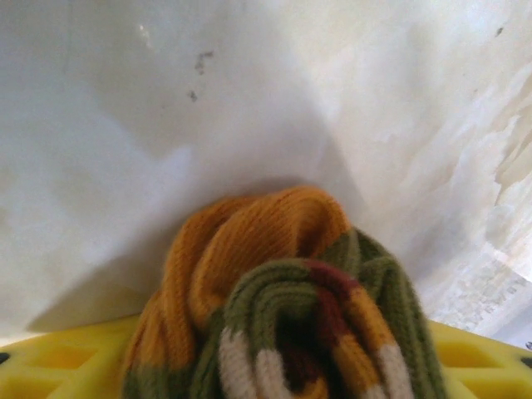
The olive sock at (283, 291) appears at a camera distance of 6.1 centimeters.
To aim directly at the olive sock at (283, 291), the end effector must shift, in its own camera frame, up.
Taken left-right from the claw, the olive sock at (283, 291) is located 0.4 centimeters right.
